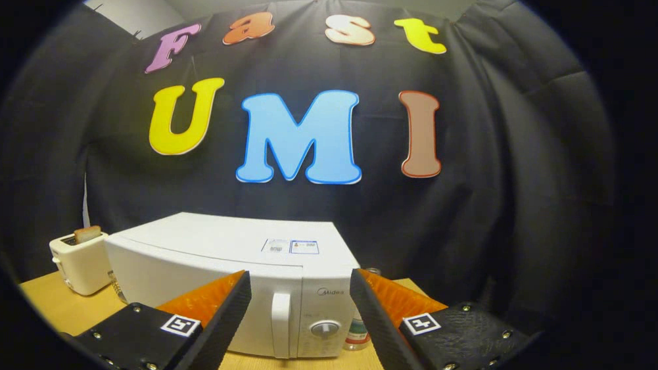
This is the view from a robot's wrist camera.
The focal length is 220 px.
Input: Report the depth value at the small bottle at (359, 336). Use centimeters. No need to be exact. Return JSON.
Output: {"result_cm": 26}
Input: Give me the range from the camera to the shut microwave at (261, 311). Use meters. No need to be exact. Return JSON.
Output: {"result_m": 0.21}
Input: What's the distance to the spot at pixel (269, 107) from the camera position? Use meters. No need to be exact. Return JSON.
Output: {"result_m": 0.59}
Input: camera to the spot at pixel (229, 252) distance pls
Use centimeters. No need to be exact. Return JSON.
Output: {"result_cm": 25}
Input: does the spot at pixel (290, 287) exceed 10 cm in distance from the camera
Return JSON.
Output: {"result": true}
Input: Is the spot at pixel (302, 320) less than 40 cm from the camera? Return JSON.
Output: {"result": true}
